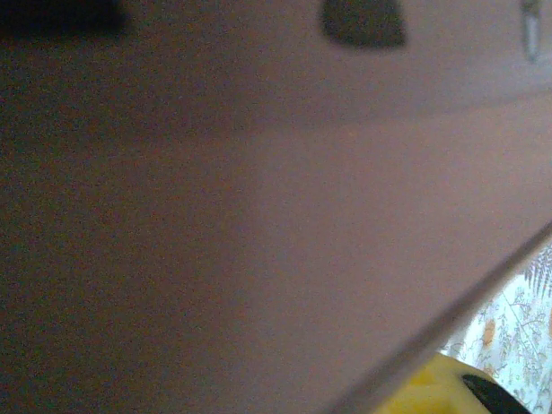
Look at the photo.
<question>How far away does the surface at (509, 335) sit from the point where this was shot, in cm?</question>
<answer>approximately 27.7 cm</answer>
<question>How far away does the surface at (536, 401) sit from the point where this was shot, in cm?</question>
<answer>approximately 33.3 cm</answer>
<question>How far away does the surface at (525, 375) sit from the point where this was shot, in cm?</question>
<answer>approximately 30.8 cm</answer>
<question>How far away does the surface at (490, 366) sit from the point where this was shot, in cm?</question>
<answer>approximately 25.6 cm</answer>
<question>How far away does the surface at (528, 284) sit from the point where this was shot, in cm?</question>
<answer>approximately 29.8 cm</answer>
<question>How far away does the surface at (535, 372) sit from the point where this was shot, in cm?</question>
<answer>approximately 32.8 cm</answer>
